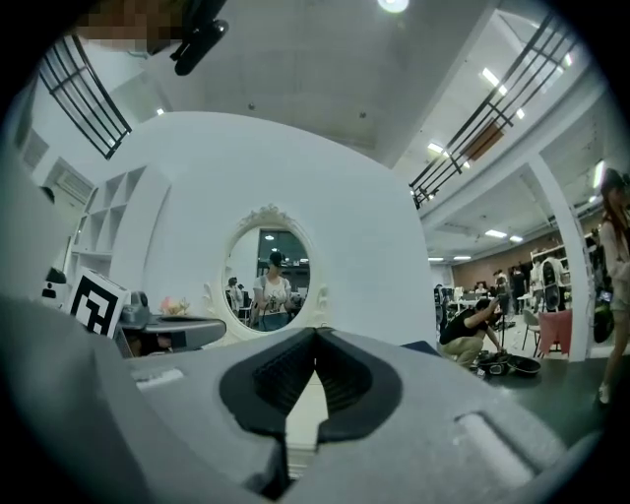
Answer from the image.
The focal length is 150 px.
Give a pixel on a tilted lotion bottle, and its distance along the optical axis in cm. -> I can't spot any tilted lotion bottle.
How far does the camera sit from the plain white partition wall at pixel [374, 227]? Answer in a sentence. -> The scene depth at the plain white partition wall at pixel [374, 227] is 90.4 centimetres.
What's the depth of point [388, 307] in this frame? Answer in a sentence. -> In camera coordinates, point [388, 307] has a depth of 77.2 centimetres.
